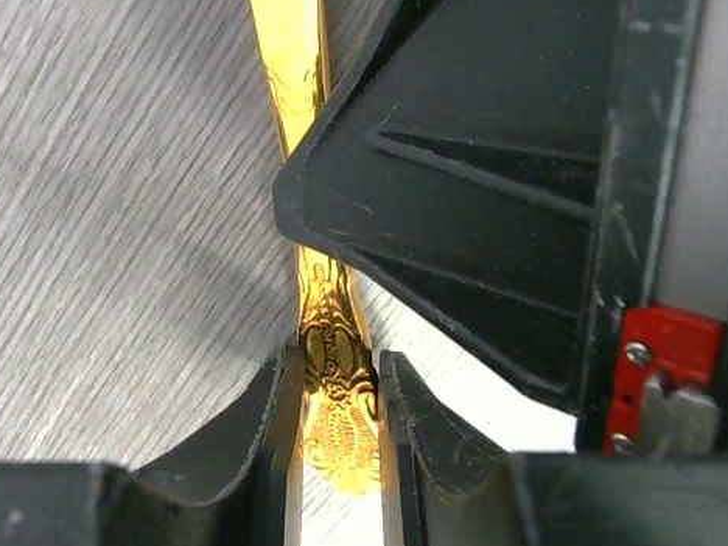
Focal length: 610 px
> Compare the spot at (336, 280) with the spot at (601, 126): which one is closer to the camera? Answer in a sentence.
For the spot at (336, 280) versus the spot at (601, 126), closer to the camera is the spot at (601, 126).
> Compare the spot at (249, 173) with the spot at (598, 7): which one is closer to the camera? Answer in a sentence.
For the spot at (249, 173) versus the spot at (598, 7), closer to the camera is the spot at (598, 7).
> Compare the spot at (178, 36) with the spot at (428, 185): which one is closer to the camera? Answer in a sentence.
For the spot at (178, 36) versus the spot at (428, 185), closer to the camera is the spot at (428, 185).
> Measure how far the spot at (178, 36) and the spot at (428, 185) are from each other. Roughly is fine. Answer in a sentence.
A straight line from the spot at (178, 36) to the spot at (428, 185) would be 6 cm long.
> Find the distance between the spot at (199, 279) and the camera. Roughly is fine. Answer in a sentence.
The camera is separated from the spot at (199, 279) by 14 cm.
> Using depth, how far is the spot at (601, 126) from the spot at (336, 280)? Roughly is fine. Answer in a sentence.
The real-world distance between the spot at (601, 126) and the spot at (336, 280) is approximately 8 cm.
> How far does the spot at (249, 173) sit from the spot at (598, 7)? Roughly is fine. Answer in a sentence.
The spot at (598, 7) and the spot at (249, 173) are 8 cm apart.
